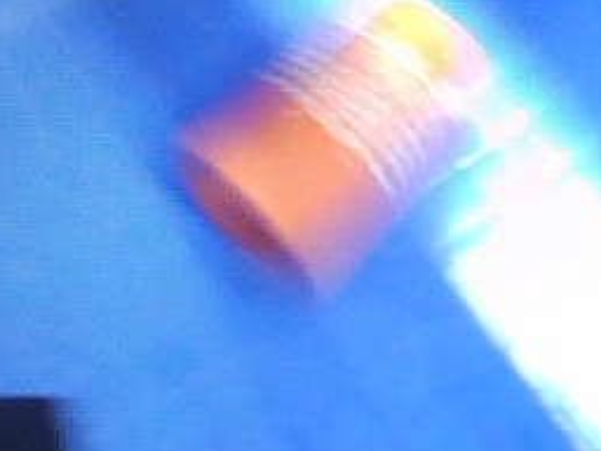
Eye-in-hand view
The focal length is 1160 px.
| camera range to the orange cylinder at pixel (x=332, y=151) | 0.320 meters |
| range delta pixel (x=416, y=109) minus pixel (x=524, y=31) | -0.051 meters |
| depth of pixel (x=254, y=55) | 0.393 meters |
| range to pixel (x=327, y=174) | 0.319 meters |
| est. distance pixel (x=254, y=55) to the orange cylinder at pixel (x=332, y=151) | 0.085 meters |
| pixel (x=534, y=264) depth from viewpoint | 0.335 meters |
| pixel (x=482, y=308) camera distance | 0.328 meters |
